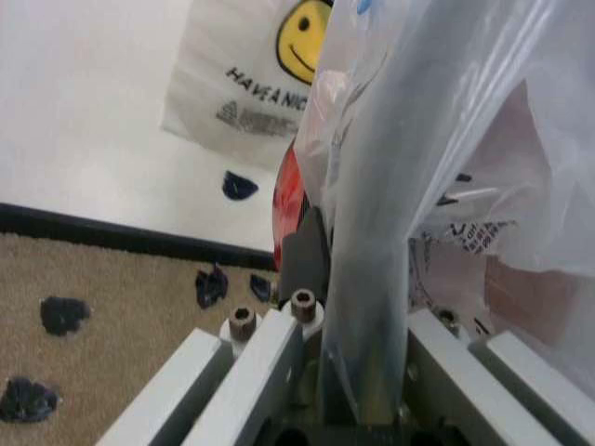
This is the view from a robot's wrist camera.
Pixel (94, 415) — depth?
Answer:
Looks like 436 mm.
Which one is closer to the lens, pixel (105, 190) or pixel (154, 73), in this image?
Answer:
Pretty sure it's pixel (154, 73).
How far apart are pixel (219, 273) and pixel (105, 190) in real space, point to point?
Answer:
The distance is about 252 mm.
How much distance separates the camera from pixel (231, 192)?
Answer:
About 544 mm from the camera.
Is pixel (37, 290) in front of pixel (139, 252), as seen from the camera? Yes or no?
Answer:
Yes
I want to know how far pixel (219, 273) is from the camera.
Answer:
About 651 mm from the camera.
